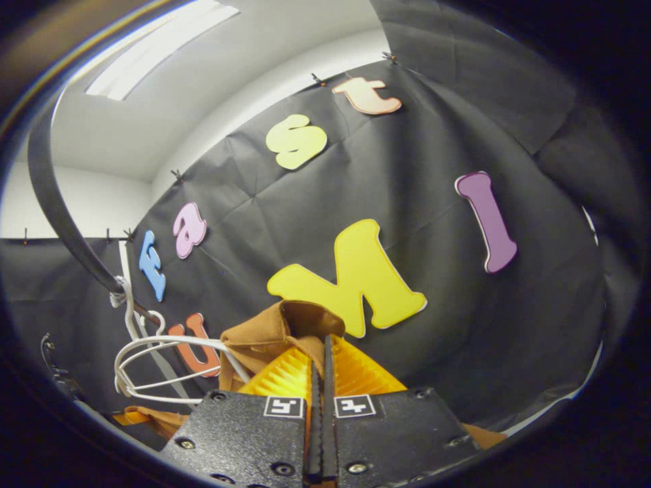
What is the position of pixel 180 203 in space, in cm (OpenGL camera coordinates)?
(-66.3, 21.5, -82.1)

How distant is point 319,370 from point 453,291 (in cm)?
45.5

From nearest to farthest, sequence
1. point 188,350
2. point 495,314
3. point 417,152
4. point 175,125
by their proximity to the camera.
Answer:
1. point 495,314
2. point 417,152
3. point 188,350
4. point 175,125

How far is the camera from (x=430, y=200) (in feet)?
1.588

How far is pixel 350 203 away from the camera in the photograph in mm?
568

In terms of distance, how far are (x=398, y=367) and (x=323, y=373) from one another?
1.552 feet

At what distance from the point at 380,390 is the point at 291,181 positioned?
66.1 cm

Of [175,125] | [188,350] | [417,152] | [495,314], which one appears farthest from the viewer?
[175,125]

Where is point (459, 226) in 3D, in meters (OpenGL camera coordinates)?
(0.320, 0.050, -0.449)

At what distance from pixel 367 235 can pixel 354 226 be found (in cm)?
4.4

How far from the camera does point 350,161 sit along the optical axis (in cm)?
59.4

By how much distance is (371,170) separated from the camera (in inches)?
22.11

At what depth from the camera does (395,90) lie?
58.1 cm

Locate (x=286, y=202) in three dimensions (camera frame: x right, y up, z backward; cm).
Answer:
(-11.7, 14.4, -64.1)

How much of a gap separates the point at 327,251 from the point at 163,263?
30.97 inches

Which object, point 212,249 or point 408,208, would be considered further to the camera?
point 212,249

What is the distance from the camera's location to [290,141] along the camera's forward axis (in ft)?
2.225

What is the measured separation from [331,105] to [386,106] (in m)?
0.206

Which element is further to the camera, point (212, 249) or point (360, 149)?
point (212, 249)

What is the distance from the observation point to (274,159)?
2.261 feet

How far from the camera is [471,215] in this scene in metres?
0.440

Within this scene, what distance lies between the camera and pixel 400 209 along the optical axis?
1.669 ft
